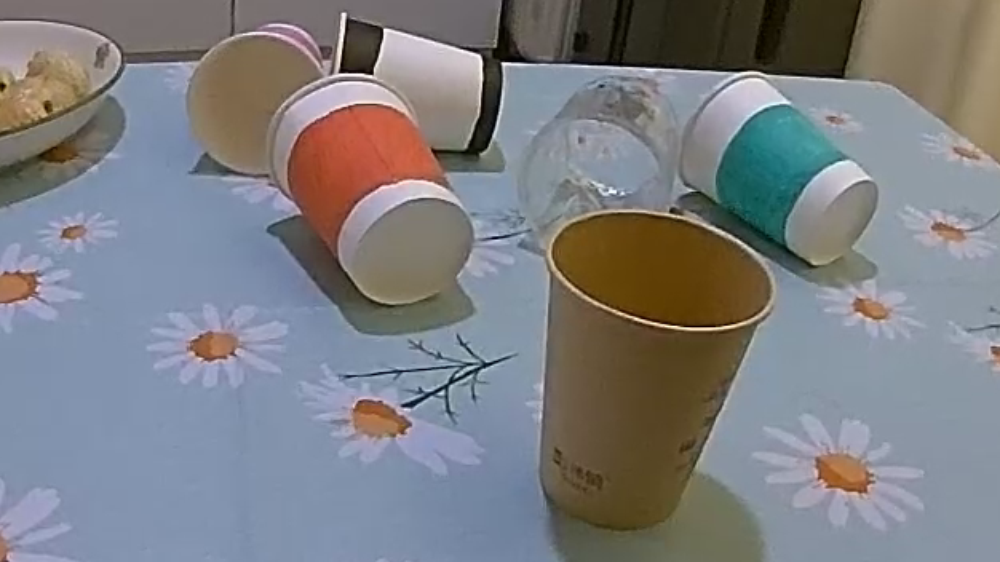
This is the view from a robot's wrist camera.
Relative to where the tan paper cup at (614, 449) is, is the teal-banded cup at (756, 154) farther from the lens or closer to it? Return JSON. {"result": "farther"}
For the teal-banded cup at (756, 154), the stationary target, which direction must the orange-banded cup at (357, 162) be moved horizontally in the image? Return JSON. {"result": "right"}
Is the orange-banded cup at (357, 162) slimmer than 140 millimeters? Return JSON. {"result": true}
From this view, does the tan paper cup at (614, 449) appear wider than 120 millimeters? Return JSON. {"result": false}
